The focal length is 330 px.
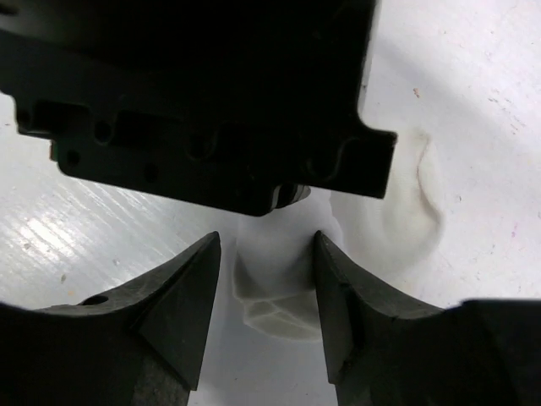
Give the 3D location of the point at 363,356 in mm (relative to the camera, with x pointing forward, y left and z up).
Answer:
(63, -16, -30)

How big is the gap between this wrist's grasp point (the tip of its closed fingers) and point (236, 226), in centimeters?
2.3

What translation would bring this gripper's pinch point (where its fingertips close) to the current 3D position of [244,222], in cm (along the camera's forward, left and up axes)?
(0.2, 1.0, 0.9)

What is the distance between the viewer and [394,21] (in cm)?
19.7

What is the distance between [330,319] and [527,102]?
192 mm

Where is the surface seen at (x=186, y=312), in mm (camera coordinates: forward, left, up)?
(97, 27, -33)

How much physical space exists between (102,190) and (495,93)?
22.6cm

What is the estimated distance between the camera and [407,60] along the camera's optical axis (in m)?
0.19

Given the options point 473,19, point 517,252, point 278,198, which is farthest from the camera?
point 473,19

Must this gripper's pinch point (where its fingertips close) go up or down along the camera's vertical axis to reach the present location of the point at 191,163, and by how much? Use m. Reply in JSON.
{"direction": "up", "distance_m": 0.025}

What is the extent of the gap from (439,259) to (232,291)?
0.11 meters

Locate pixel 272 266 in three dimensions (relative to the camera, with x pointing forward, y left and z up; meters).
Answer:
(0.146, 0.002, -0.028)

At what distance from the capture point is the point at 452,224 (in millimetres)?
179

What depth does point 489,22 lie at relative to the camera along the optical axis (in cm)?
20.5

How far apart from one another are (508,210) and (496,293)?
0.05 meters

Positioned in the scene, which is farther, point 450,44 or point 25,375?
point 450,44

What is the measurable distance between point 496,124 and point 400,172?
0.07m

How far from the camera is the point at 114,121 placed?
0.06m

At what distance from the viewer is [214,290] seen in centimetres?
13.6

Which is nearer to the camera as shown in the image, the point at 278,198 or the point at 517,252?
the point at 278,198

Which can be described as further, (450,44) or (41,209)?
(450,44)

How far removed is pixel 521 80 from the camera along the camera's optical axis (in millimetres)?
200

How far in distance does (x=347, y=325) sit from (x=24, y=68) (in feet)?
0.28

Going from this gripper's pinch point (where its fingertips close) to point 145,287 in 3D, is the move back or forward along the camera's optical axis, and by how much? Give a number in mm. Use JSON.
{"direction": "back", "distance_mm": 62}

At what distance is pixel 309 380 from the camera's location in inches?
6.20

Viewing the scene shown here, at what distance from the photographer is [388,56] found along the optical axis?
192 millimetres

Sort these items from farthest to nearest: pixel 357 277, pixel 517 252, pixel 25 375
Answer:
1. pixel 517 252
2. pixel 357 277
3. pixel 25 375
